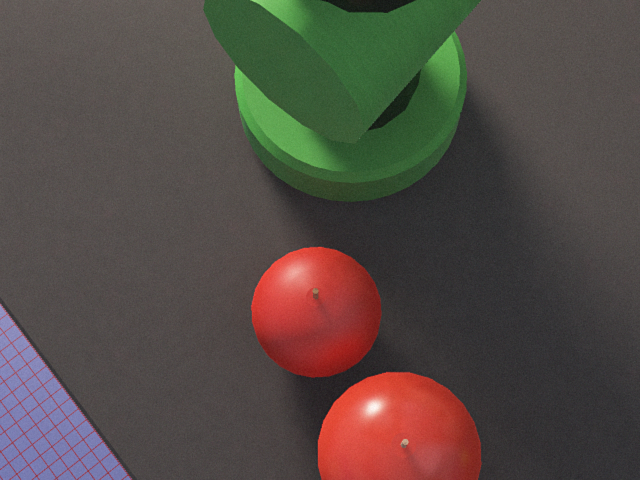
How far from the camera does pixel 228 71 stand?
572mm

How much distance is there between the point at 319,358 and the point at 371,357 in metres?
0.052

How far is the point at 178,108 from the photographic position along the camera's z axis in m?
0.566

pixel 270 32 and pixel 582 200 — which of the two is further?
pixel 582 200

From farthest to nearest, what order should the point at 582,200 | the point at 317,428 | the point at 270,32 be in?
the point at 582,200 → the point at 317,428 → the point at 270,32

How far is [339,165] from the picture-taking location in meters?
0.517

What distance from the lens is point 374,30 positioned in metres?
0.419

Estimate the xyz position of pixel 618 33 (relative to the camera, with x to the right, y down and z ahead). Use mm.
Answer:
(161, -111, 577)

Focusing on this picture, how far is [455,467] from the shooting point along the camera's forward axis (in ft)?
1.470

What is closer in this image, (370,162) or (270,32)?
(270,32)

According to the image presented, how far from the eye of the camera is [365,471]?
44.5cm

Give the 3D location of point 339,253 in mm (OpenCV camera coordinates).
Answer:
(9, 6, 496)

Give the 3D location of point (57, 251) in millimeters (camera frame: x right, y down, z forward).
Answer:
(-133, 6, 542)

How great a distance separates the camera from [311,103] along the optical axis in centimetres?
45.9

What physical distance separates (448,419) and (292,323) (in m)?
0.080

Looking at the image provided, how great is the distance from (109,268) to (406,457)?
18.7cm

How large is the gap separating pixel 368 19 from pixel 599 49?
0.205 metres

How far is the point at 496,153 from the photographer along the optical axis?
0.556 meters

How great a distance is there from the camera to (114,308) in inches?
20.97

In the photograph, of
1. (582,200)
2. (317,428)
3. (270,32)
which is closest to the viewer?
(270,32)

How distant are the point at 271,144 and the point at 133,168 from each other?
8.1 centimetres

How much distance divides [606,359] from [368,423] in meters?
0.141

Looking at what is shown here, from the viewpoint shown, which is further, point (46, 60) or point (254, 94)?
point (46, 60)
